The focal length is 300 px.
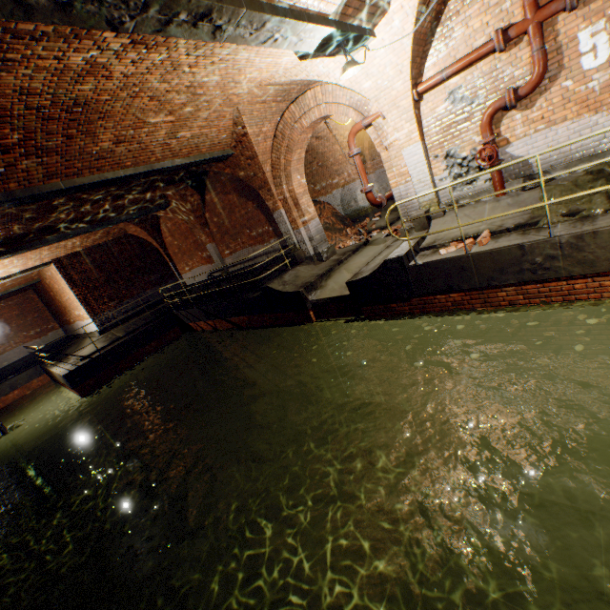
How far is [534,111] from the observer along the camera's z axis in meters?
5.90

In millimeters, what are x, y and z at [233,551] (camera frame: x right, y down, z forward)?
(-1868, 6481, 8023)

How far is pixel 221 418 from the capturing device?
1401cm

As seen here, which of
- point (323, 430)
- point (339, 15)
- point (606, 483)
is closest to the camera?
point (339, 15)

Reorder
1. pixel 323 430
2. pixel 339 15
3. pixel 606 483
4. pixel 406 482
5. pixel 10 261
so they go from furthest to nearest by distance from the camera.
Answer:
pixel 10 261 > pixel 323 430 > pixel 406 482 > pixel 606 483 > pixel 339 15

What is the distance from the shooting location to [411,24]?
18.5 ft

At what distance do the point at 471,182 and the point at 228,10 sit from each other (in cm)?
597

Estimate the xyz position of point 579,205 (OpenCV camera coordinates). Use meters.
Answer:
(4.72, -1.71, 5.23)

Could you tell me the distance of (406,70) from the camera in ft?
20.9

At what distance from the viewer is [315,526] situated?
311 inches

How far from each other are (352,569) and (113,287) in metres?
15.4

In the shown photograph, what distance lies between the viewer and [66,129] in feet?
16.9

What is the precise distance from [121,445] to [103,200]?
10.1 meters

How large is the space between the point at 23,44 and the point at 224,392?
14180 millimetres

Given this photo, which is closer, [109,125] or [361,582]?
[109,125]

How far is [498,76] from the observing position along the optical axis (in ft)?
19.5

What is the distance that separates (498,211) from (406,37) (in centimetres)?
387

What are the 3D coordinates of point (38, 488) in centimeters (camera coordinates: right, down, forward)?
(-1106, 762, 1266)

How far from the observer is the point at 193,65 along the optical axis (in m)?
4.87

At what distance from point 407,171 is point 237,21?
521cm

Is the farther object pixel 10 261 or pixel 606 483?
pixel 10 261

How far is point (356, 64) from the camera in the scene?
5.43 m

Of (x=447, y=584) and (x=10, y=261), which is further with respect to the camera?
(x=10, y=261)
